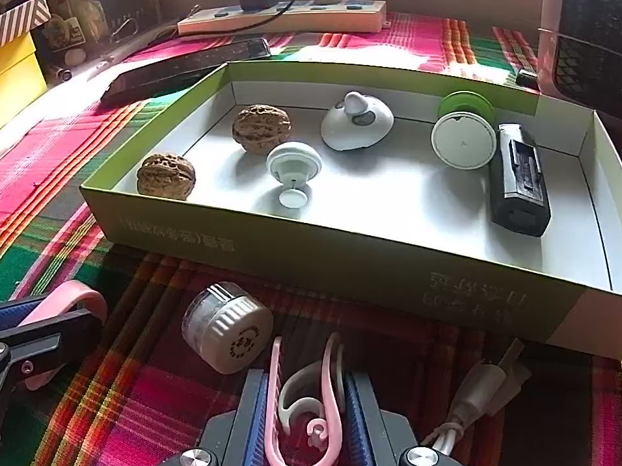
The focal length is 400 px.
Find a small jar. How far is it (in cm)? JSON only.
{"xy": [227, 325], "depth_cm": 11.8}
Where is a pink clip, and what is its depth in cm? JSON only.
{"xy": [324, 431], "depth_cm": 10.3}
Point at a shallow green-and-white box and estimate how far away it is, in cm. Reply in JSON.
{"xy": [567, 296], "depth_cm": 10.5}
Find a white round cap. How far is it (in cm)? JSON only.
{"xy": [462, 138], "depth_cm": 18.0}
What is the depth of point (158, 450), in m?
0.120
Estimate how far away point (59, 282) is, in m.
0.175
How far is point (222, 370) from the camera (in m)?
0.127
